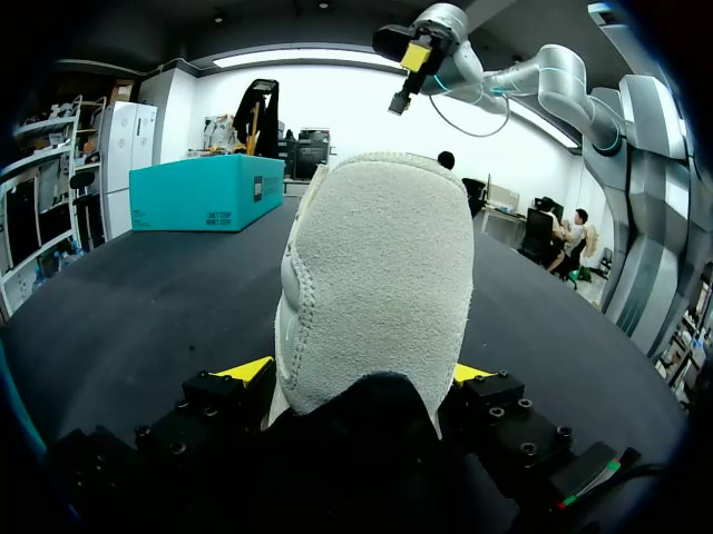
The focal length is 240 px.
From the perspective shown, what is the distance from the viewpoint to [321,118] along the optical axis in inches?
101.24

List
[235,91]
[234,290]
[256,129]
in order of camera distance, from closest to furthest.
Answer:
[234,290], [256,129], [235,91]

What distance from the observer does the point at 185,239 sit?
32.8 cm

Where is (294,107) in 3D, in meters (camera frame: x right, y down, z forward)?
(-0.788, -2.181, 2.468)

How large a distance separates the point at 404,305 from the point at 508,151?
4118 mm

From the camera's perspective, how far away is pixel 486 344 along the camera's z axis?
6.93 inches

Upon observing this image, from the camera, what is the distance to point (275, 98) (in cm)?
182.0

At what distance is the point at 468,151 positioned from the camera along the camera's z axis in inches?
110.76

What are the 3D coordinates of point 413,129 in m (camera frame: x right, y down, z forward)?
(0.801, -1.939, 2.688)

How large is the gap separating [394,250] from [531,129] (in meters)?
4.575

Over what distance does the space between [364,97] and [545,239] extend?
9.834 feet

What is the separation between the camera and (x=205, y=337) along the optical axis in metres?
0.145

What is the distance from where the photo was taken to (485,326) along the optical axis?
202mm

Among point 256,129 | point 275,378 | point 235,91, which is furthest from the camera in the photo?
point 235,91

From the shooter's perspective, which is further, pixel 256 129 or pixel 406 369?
pixel 256 129

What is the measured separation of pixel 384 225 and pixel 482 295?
0.794 feet

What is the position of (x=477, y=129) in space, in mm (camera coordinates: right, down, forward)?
(1806, -2112, 2648)

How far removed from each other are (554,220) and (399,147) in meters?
2.293

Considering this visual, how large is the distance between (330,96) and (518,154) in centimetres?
303.6

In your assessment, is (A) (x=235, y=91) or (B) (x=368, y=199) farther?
(A) (x=235, y=91)

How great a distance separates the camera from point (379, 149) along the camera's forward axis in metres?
2.794

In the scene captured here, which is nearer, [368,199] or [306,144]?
[368,199]

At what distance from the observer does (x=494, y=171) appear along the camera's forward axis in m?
2.936
